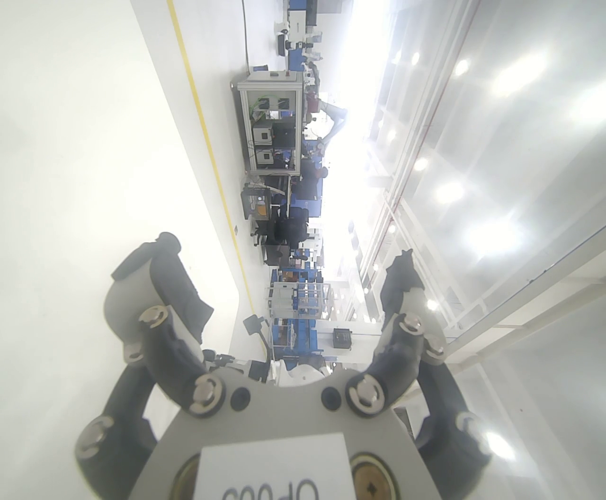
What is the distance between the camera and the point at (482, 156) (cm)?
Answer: Maybe 362.2 centimetres.
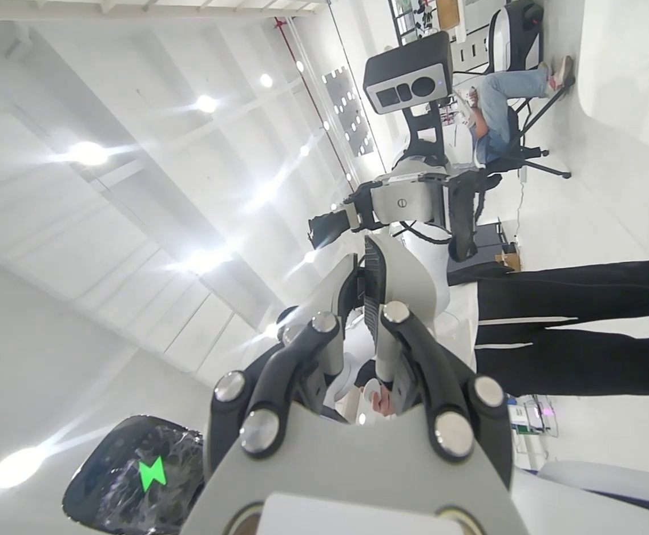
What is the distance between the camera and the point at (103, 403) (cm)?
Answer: Maybe 330.5 centimetres.
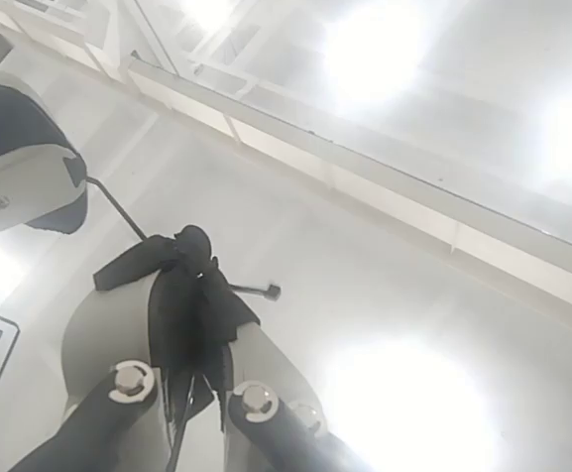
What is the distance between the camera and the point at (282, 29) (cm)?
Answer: Maybe 362.4 centimetres.
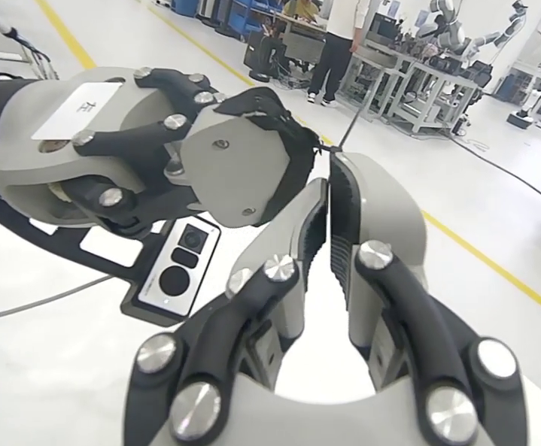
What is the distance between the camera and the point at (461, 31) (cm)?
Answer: Maybe 321.9 centimetres.
